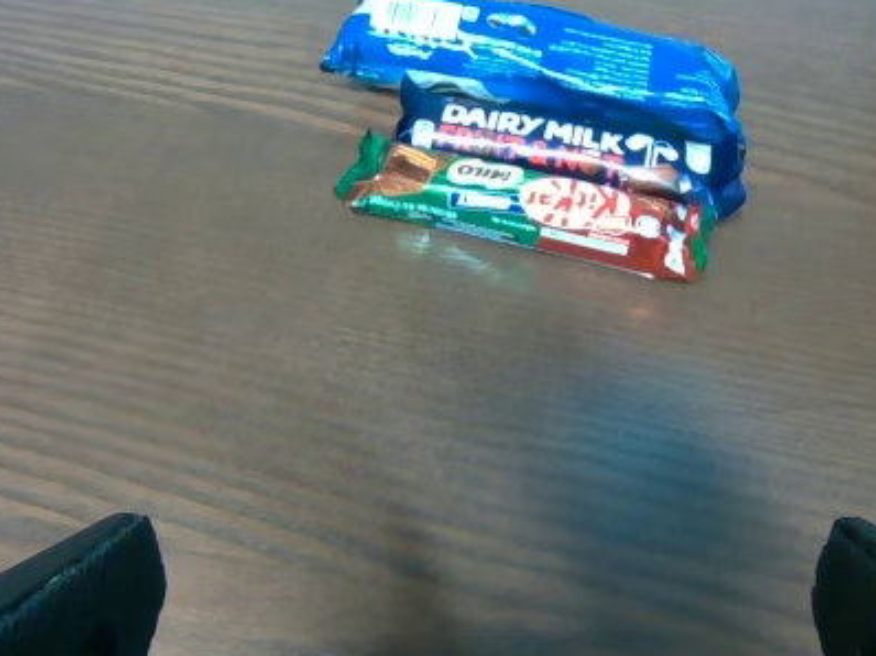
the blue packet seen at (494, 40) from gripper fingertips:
24 cm
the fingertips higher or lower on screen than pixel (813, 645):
higher
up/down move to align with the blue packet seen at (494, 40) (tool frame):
4 cm up
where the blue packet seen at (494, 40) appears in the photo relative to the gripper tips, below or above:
above
